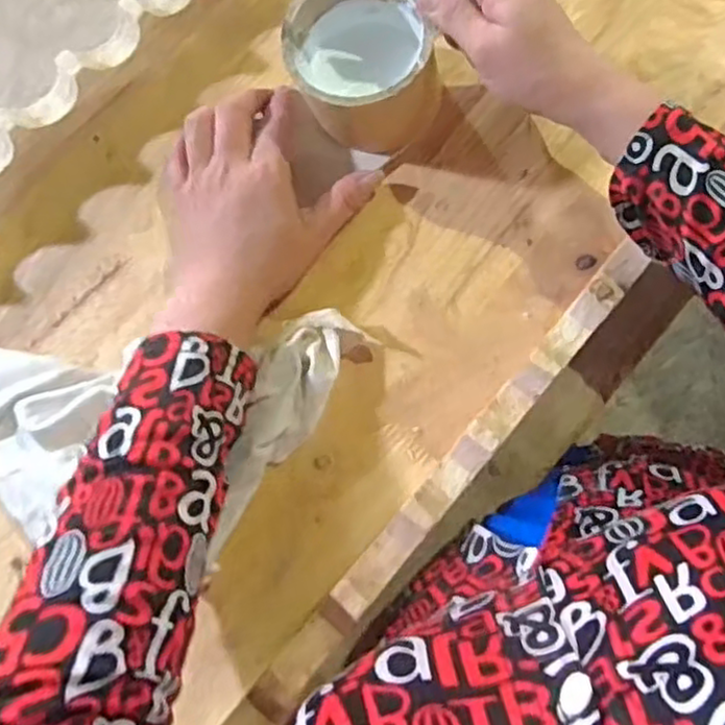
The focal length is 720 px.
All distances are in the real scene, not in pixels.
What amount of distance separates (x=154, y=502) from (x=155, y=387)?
57mm

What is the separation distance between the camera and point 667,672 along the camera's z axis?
226 millimetres

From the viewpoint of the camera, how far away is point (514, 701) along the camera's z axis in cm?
24.5

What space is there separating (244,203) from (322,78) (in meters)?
0.095

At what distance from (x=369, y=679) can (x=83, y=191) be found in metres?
0.361

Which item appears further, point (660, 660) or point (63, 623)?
point (63, 623)

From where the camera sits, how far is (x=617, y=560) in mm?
281

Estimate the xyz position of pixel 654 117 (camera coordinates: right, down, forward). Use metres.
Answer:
(0.148, -0.124, 0.327)

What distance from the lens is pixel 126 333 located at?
1.556ft

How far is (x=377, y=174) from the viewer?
0.440m

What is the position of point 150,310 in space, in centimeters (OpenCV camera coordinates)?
(-12.5, -3.8, 47.3)

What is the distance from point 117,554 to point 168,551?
0.021 m

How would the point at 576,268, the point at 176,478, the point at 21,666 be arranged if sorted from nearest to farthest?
the point at 21,666 → the point at 176,478 → the point at 576,268

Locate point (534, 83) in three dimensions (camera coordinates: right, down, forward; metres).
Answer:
(0.090, -0.146, 0.344)

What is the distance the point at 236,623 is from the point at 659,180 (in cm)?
32.9

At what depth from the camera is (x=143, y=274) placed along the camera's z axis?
1.562 feet

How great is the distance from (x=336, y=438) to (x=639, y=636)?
233 mm

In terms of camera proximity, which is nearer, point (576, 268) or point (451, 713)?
point (451, 713)

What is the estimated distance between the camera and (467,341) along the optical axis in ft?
1.423

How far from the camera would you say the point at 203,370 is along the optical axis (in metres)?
0.400

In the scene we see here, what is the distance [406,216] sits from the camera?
44.8 cm

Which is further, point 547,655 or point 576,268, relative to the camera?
point 576,268

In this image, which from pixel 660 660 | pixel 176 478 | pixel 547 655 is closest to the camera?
pixel 660 660
